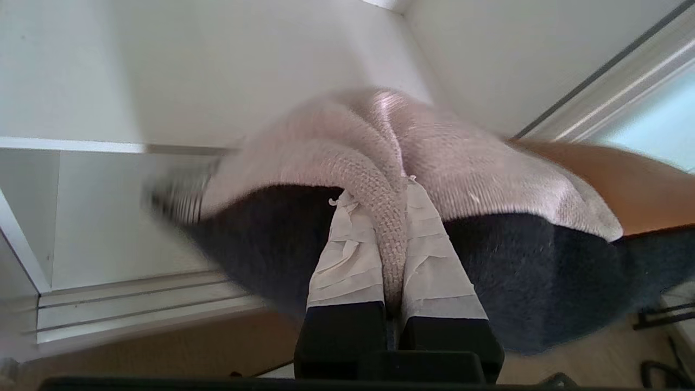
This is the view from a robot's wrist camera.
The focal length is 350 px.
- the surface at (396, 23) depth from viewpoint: 709 mm
